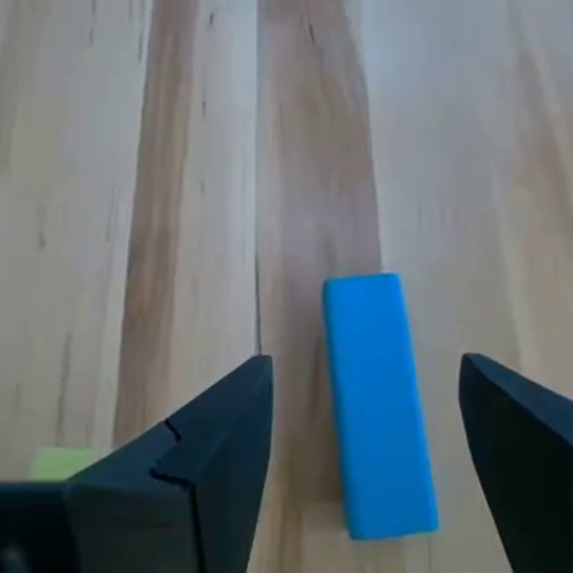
I'd like to know the width of the blue bar. In cm, please. -> 2.5
Range to the blue bar in cm? -> 14.7
how long is the blue bar actually, not in the image
In cm, please. -> 7.5
